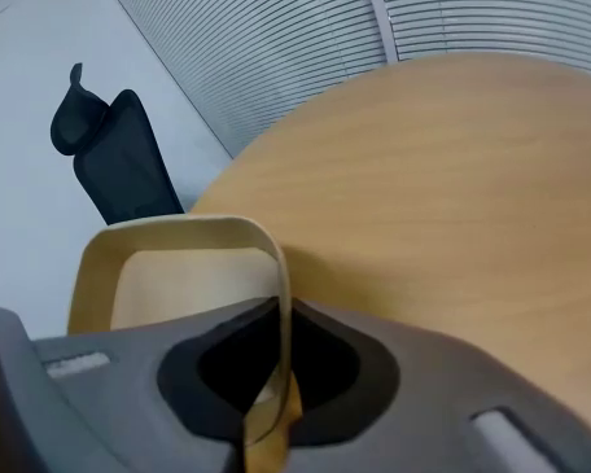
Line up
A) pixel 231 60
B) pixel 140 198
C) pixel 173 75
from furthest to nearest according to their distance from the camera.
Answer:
pixel 173 75 → pixel 231 60 → pixel 140 198

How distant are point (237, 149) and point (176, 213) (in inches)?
37.91

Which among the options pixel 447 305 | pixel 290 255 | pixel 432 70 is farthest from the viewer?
pixel 432 70

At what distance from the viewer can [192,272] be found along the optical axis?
0.15 meters

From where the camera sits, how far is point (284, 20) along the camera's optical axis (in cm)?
44.0

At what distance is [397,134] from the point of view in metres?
0.23

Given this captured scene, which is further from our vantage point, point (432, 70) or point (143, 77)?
point (143, 77)

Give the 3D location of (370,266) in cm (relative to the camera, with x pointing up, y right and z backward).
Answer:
(-2.6, 6.3, -16.3)

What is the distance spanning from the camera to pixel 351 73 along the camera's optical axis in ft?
1.81

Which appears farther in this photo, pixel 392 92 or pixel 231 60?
pixel 231 60

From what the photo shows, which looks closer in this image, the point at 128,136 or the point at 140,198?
the point at 128,136

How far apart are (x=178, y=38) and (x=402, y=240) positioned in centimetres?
127.0

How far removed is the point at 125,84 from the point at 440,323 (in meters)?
1.52

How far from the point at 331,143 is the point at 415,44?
541 mm

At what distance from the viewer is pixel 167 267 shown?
5.97 inches

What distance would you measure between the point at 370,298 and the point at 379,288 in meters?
0.01

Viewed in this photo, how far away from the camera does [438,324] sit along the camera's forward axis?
12.2cm

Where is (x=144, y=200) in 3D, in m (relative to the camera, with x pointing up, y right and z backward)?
(0.096, -0.453, -0.487)

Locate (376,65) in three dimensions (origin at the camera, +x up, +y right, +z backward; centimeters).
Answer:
(56.1, 29.1, -49.2)

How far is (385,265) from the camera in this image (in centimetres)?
15.9

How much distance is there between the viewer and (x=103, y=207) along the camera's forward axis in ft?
1.81

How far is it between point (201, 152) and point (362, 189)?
1327 millimetres

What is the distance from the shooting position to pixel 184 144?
3.543ft
